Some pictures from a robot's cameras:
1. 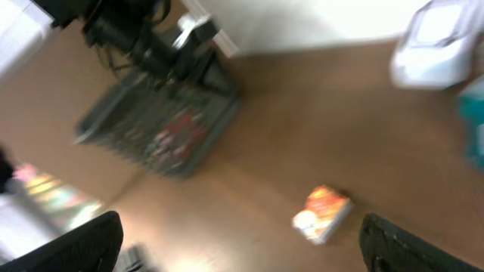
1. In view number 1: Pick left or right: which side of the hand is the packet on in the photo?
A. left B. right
B
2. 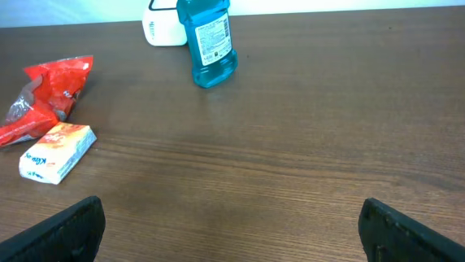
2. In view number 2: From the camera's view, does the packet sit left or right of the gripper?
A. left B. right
A
